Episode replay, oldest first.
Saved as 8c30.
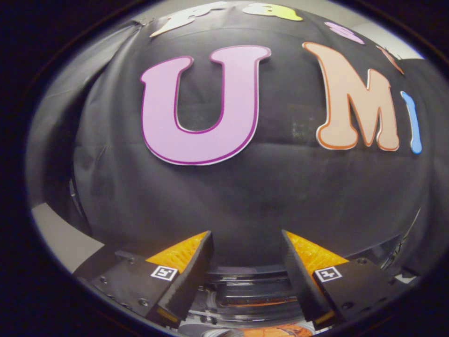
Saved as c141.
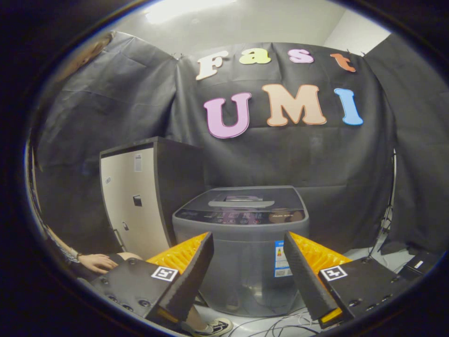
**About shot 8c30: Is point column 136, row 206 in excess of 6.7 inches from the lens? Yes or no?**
yes

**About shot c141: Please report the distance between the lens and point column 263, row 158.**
I'd estimate 30.6 inches.

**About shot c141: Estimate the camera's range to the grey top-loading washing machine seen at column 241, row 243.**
About 12.7 inches from the camera.

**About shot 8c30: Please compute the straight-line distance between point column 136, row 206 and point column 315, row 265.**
Roughly 16.8 inches.

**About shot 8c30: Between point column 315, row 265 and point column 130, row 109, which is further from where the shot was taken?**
Point column 130, row 109, by depth.

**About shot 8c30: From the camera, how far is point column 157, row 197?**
Its depth is about 13.5 inches.

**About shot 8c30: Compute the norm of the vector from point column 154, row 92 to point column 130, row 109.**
approx 3.4 inches

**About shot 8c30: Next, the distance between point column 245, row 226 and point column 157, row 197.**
~8.7 inches

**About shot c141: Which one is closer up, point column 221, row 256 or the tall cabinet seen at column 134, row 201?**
Point column 221, row 256, it seems.

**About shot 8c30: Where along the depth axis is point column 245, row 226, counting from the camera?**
It's about 12.1 inches away.

